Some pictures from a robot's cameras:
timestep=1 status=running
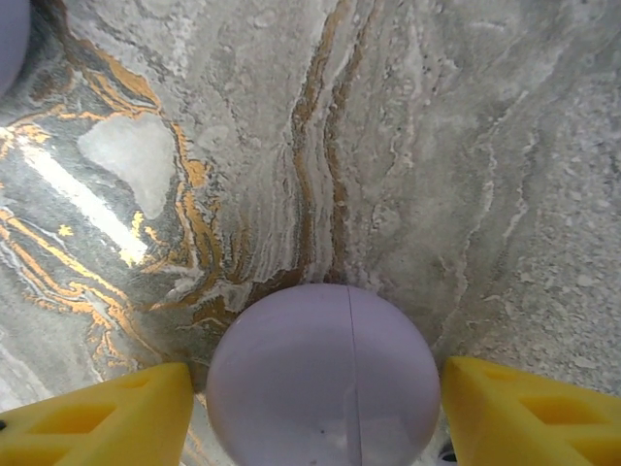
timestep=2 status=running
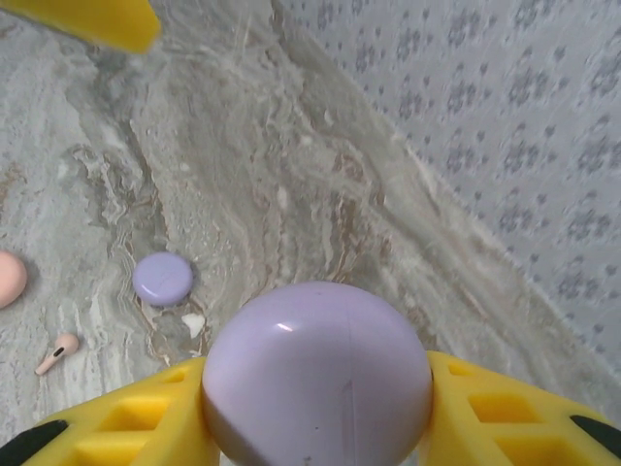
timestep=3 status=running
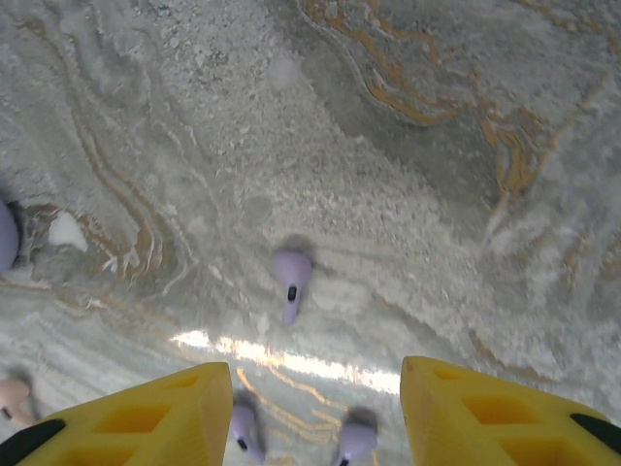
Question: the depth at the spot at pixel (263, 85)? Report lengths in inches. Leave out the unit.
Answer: 5.9

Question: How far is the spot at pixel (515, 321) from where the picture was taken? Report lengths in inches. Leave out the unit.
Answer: 5.9

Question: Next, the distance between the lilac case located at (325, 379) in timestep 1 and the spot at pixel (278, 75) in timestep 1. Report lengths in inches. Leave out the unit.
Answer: 2.3

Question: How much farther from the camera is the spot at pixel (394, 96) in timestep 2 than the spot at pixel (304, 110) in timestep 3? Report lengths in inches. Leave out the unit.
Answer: 18.1

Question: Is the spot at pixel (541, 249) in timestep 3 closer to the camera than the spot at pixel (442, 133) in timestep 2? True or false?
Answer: True

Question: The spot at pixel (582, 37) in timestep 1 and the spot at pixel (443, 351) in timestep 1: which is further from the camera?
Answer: spot at pixel (443, 351) in timestep 1

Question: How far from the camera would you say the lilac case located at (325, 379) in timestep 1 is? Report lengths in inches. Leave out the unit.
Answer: 2.8

